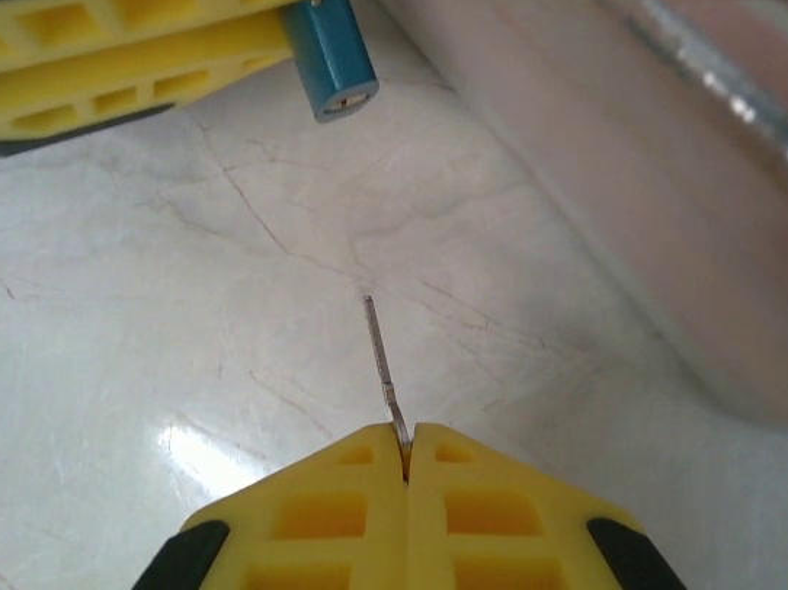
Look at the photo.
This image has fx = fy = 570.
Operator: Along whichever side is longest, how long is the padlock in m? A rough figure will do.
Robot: 0.02m
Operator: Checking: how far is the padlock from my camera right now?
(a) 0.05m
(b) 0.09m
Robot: b
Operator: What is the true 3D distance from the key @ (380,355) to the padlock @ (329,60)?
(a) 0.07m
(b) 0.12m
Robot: a
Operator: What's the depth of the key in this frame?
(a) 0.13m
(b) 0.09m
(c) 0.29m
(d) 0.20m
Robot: a
